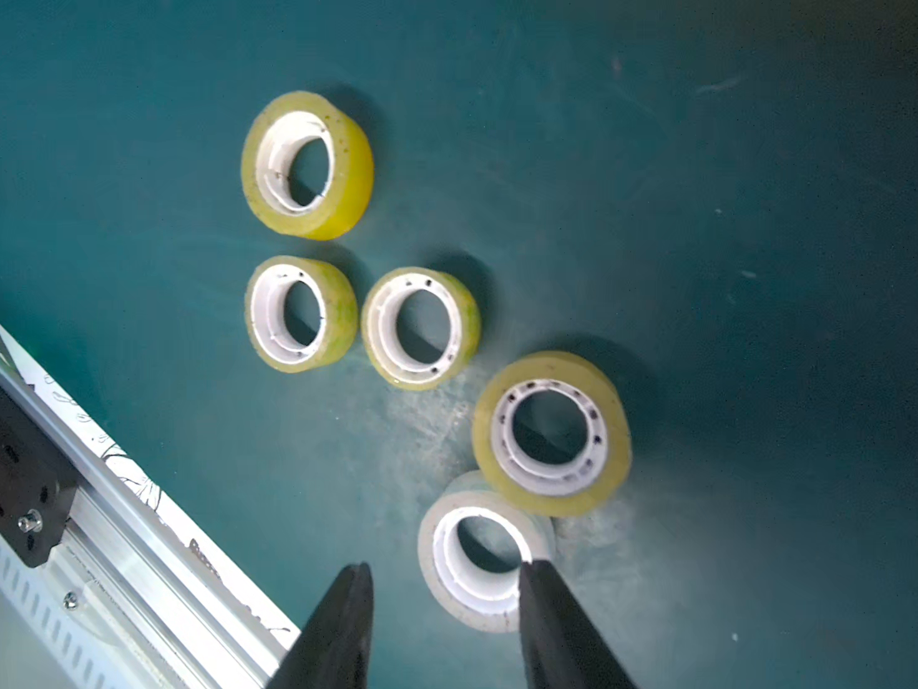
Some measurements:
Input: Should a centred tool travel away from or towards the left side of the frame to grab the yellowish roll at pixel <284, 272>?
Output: towards
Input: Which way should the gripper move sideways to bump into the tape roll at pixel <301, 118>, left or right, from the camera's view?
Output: left
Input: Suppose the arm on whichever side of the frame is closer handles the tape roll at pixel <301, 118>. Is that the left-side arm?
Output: yes
